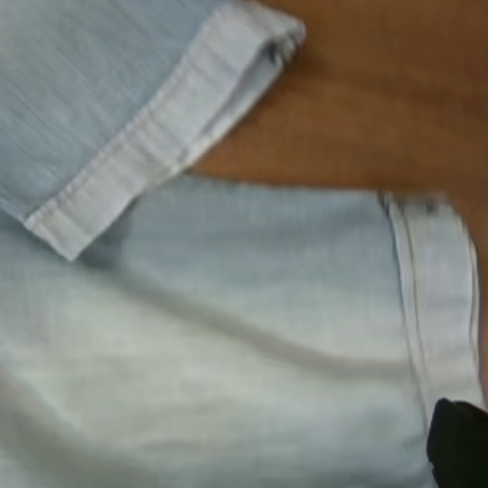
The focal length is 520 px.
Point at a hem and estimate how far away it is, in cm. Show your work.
Pixel: (249, 37)
Opposite edges: (58, 252), (275, 12)
Size in the image = sqrt((275 - 58)**2 + (252 - 12)**2) = 324 px
Real size ~ 19.3 cm
Depth = focal length * real size / size in the image = 520 * 19.3 / 324 = 31.0 cm
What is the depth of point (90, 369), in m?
0.29
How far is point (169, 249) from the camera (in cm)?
29.8
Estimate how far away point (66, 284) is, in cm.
29.9
